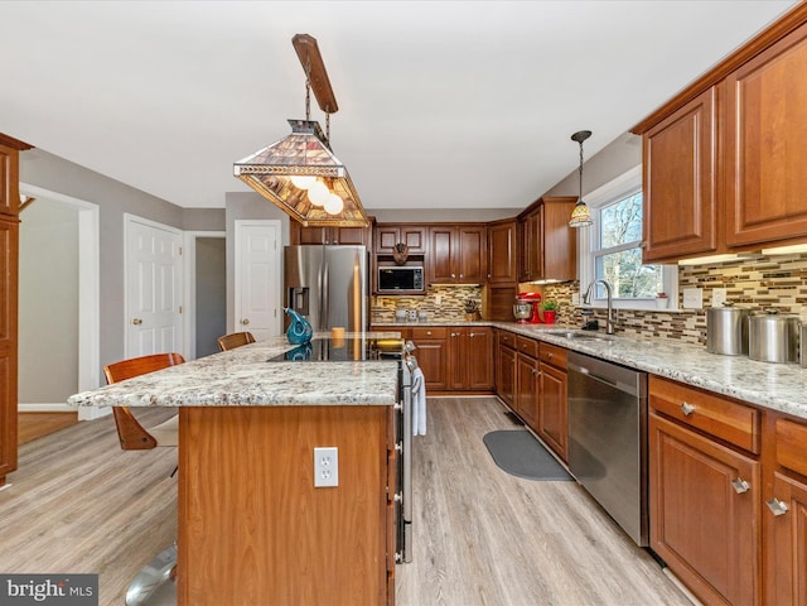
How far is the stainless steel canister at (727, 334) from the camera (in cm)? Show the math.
Opposite edges: (728, 306), (728, 355)
Actual size ≈ 23.5 cm
Size in the image = 355 - 306 = 49 px
Focal length ≈ 350 px
Distance = focal length × actual size / size in the image = 350 × 23.5 / 49 = 167.9 cm
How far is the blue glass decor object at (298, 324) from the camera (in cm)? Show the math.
Opposite edges: (291, 308), (291, 345)
Actual size ≈ 23.1 cm
Size in the image = 345 - 308 = 37 px
Distance = focal length × actual size / size in the image = 350 × 23.1 / 37 = 218.5 cm
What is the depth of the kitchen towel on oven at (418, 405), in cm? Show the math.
Opposite edges: (418, 366), (419, 435)
Actual size ≈ 37.7 cm
Size in the image = √((419 - 418)² + (435 - 366)²) = 69 px
Distance = focal length × actual size / size in the image = 350 × 37.7 / 69 = 191.2 cm
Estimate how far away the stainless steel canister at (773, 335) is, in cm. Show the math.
Opposite edges: (748, 337), (799, 337)
Actual size ≈ 21.6 cm
Size in the image = 799 - 748 = 51 px
Distance = focal length × actual size / size in the image = 350 × 21.6 / 51 = 148.2 cm
